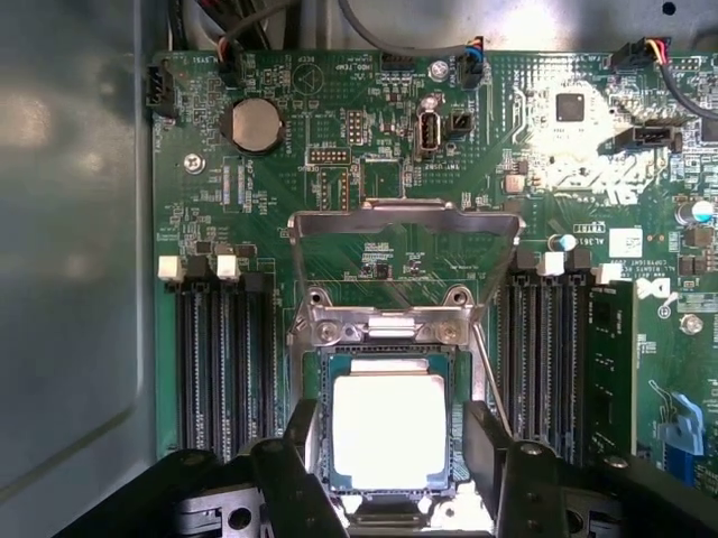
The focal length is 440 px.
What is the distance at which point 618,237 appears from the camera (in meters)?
0.174

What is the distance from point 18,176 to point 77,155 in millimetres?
26

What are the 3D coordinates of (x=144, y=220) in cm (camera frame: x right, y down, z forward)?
(-8.2, -2.1, 16.8)

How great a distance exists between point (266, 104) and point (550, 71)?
0.367ft

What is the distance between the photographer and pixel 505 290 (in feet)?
0.562

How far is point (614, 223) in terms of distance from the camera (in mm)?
174

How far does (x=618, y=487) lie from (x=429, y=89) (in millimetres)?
145

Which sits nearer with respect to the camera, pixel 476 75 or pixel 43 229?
pixel 43 229

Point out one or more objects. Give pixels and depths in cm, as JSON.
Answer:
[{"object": "cpu", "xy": [389, 432], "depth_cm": 16.7}]

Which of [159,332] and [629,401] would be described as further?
[159,332]

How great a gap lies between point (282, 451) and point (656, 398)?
158mm

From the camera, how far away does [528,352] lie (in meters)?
0.171

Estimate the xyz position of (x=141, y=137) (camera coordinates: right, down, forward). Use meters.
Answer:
(-0.083, -0.052, 0.167)

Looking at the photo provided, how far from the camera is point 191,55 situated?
17.1cm

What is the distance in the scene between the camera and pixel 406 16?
185 millimetres

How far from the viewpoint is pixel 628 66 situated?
0.170 meters

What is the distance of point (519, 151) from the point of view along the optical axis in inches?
6.81

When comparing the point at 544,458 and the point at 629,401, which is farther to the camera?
the point at 629,401
